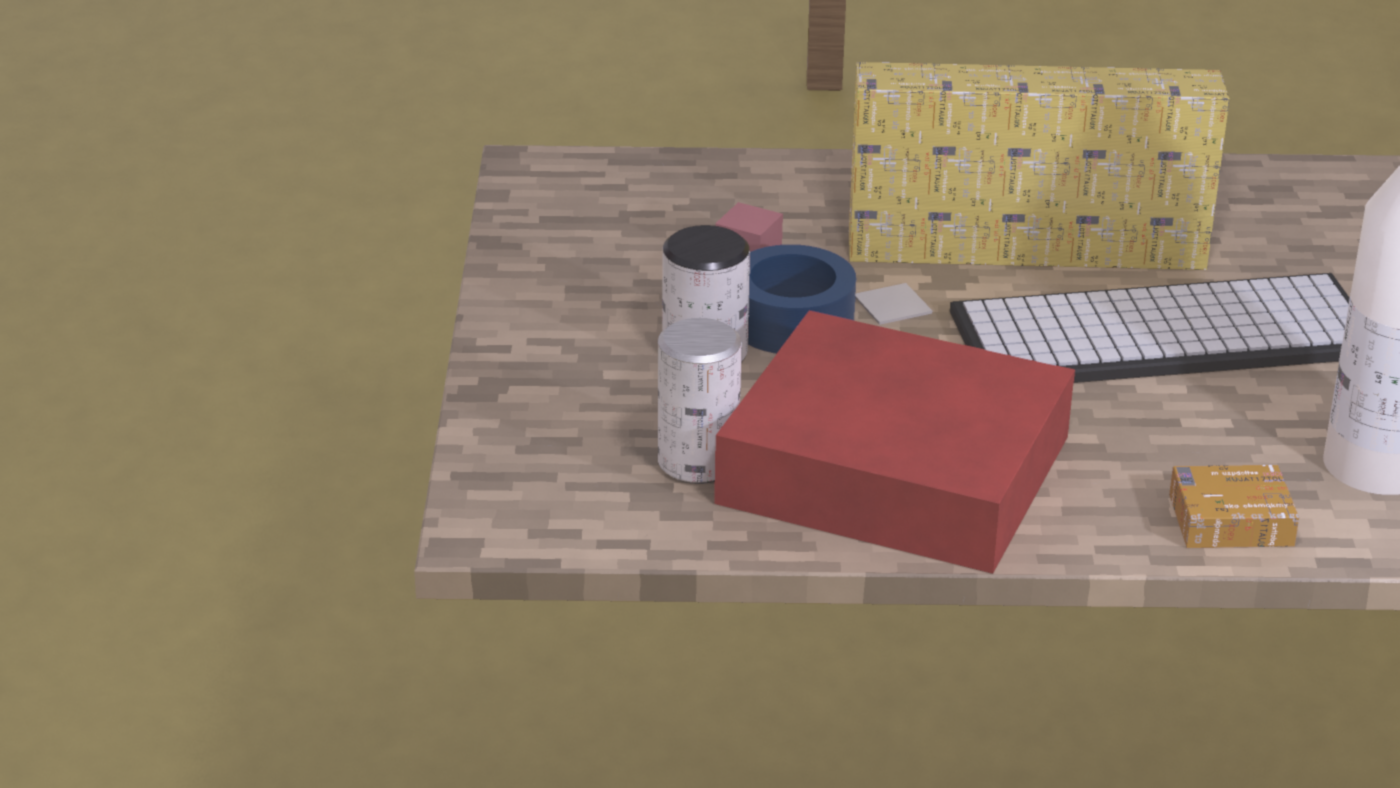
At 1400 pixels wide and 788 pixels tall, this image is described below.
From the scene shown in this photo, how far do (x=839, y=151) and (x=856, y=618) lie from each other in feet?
2.27

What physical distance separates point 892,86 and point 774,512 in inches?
18.24

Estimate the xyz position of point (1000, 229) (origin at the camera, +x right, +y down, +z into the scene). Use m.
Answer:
(0.275, -0.151, 2.396)

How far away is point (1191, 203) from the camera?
237.6 centimetres

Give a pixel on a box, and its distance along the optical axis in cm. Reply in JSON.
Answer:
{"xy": [1233, 506], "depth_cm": 204.6}

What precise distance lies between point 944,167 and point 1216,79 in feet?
0.84

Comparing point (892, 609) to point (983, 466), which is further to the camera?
point (892, 609)

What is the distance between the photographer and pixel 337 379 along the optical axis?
3502 millimetres

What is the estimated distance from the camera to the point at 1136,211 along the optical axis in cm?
238.2

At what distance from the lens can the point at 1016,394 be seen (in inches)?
82.99

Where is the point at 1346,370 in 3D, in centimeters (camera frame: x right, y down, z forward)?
(51.5, -1.9, 208.6)

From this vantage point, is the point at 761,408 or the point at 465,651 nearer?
the point at 761,408

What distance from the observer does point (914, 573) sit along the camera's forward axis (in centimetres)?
201.8

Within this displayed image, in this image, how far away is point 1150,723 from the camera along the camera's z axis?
2921mm

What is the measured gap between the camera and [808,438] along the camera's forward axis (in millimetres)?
2051

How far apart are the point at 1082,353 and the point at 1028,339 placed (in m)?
0.05

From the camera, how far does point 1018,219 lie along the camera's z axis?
239.0 centimetres

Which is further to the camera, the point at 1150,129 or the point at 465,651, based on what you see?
the point at 465,651
